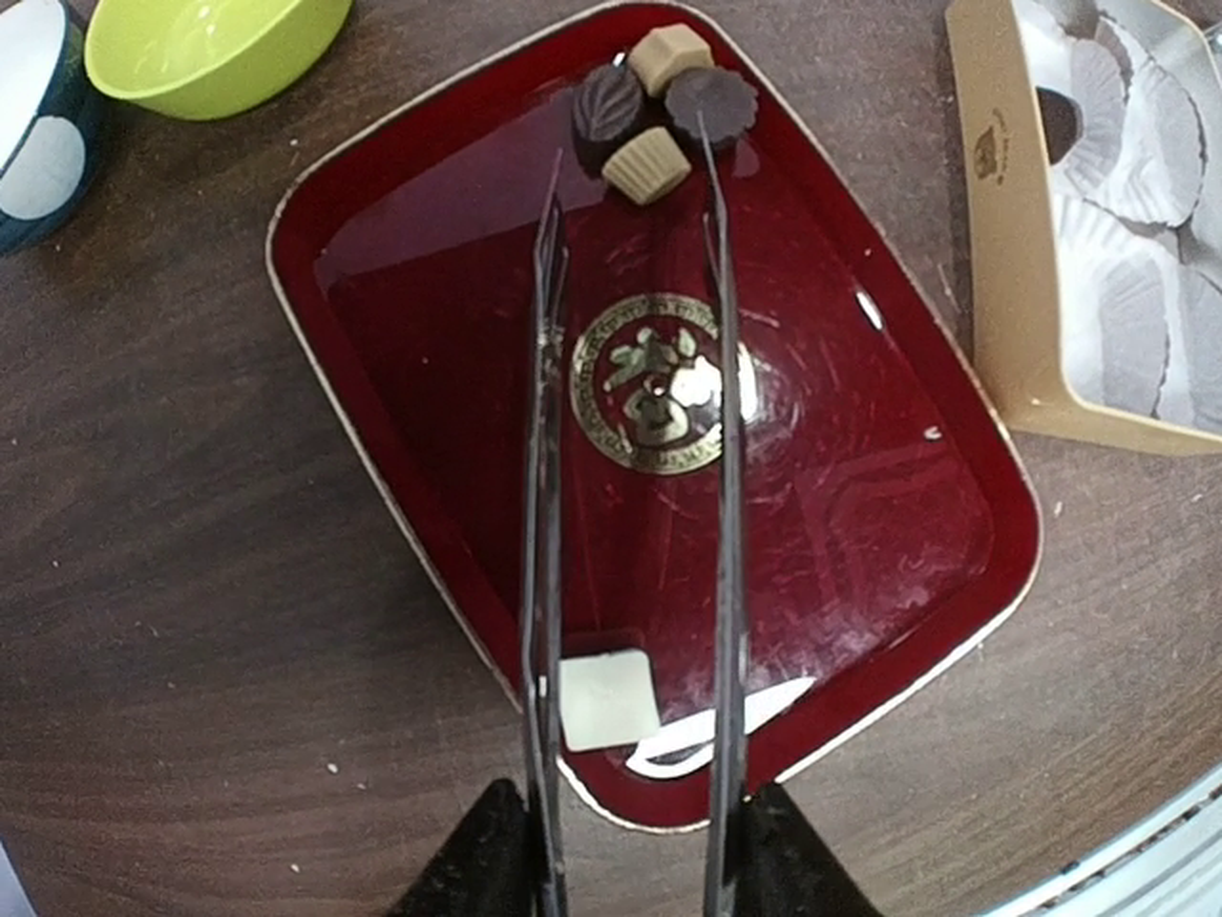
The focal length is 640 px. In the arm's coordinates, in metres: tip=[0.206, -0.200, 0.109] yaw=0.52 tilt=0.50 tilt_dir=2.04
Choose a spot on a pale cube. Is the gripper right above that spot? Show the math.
Pale cube: at (608, 698)
Going straight down, the gripper lands at: (625, 687)
Offset right in the picture ≈ -0.005 m
Offset up in the picture ≈ -0.003 m
Picture right, in the arm's axes = (cos(yaw), sin(yaw)) = (cos(0.52), sin(0.52)) = (0.868, 0.497)
Picture up, in the arm's axes = (-sin(yaw), cos(yaw)) = (-0.497, 0.868)
Move = offset right × picture right + offset up × picture up = -0.005 × (0.868, 0.497) + (-0.003) × (-0.497, 0.868) = (-0.003, -0.005) m
New position = tip + move = (0.206, -0.200) + (-0.003, -0.005) = (0.203, -0.205) m
Distance to move = √((-0.003)² + (-0.005)²) = 0.006 m
Lined up (within 0.02 m)? 0.006 < 0.02, so yes
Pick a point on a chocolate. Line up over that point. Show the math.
Chocolate: at (711, 100)
Going straight down, the gripper lands at: (625, 687)
Offset right in the picture ≈ 0.025 m
Offset up in the picture ≈ 0.177 m
Picture right, in the arm's axes = (cos(yaw), sin(yaw)) = (cos(0.52), sin(0.52)) = (0.868, 0.497)
Picture up, in the arm's axes = (-sin(yaw), cos(yaw)) = (-0.497, 0.868)
Move = offset right × picture right + offset up × picture up = 0.025 × (0.868, 0.497) + 0.177 × (-0.497, 0.868) = (-0.066, 0.166) m
New position = tip + move = (0.206, -0.200) + (-0.066, 0.166) = (0.140, -0.034) m
Distance to move = √((-0.066)² + 0.166²) = 0.179 m
Lined up to begin with (within 0.02 m)? 0.179 ≥ 0.02, so no
